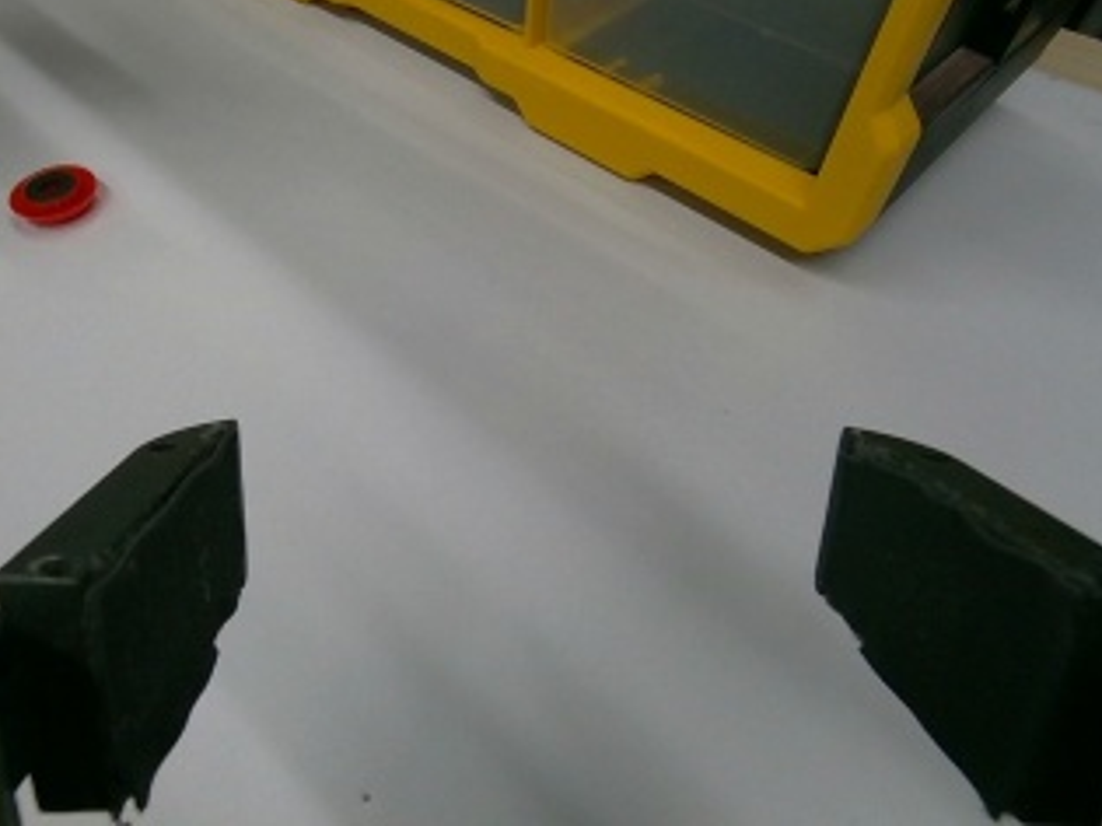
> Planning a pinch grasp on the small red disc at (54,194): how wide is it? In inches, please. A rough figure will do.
1 in.
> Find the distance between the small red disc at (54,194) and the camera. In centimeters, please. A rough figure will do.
27 cm.
